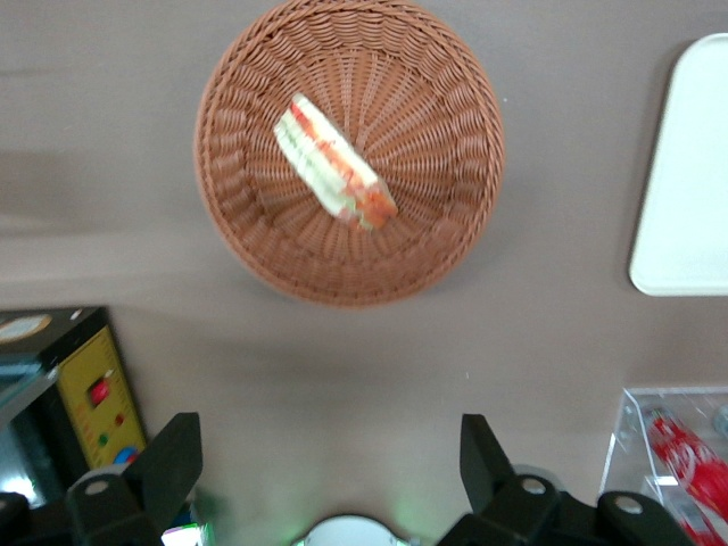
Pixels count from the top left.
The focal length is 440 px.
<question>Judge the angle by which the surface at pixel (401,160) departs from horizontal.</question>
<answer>5 deg</answer>
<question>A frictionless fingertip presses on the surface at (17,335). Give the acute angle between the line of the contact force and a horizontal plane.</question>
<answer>1 deg</answer>
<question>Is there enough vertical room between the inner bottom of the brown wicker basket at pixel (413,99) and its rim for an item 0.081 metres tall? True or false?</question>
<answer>false</answer>
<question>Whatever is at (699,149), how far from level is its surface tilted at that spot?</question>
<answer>0 deg</answer>
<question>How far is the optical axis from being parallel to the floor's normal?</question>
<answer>21 deg</answer>
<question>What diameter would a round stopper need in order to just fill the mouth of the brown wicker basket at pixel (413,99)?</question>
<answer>0.274 metres</answer>
